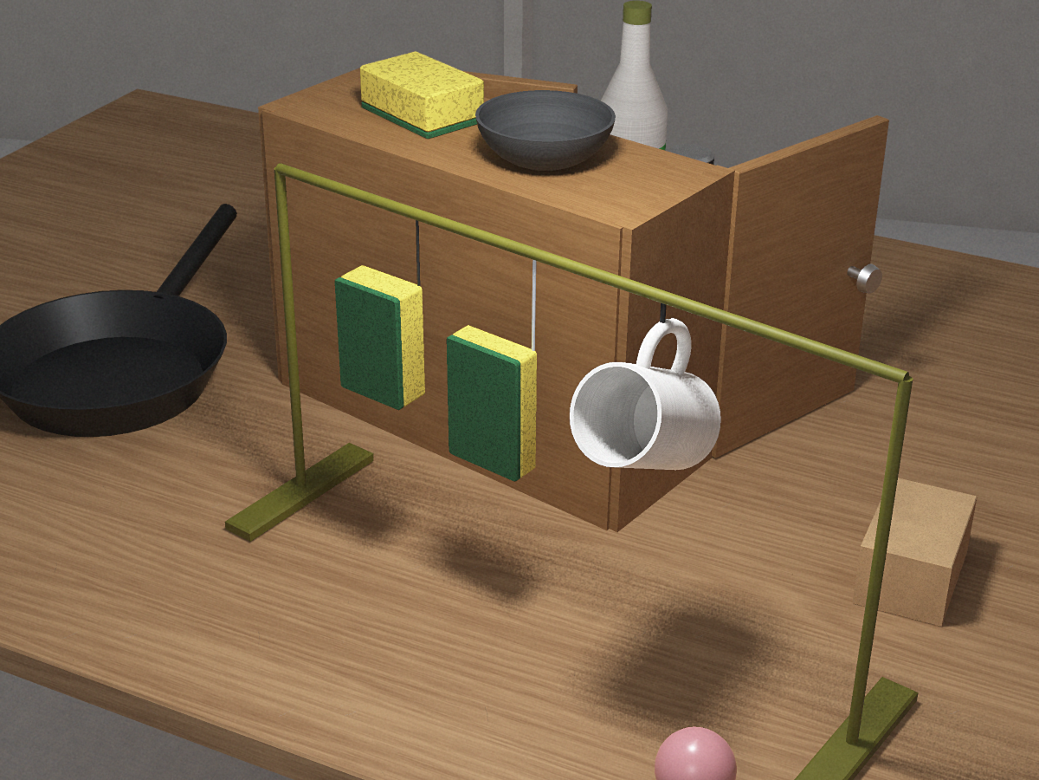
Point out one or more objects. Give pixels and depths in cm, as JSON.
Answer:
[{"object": "sponge", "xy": [421, 94], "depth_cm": 142.6}, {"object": "mug", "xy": [630, 413], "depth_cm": 121.2}]

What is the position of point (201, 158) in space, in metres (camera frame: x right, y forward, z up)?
(-0.413, 2.137, 0.301)

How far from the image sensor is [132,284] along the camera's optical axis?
5.993 ft

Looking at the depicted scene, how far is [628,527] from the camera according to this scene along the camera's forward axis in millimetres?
1437

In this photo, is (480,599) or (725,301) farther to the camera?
(725,301)

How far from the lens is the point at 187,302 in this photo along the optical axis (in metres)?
1.70

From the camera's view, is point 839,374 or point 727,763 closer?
point 727,763

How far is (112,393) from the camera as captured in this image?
1616mm

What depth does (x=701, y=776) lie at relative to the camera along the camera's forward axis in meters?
1.11

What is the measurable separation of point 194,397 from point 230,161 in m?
0.61

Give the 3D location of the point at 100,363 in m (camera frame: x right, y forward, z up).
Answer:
(-0.425, 1.667, 0.027)

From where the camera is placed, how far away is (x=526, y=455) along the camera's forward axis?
1259 mm

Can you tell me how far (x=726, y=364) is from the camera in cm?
148.1

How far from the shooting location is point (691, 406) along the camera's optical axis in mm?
1146

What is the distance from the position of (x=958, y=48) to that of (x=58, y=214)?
2.23 metres

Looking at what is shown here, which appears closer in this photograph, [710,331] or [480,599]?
[480,599]

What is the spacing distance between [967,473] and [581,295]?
0.43 m

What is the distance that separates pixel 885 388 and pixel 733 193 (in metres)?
0.35
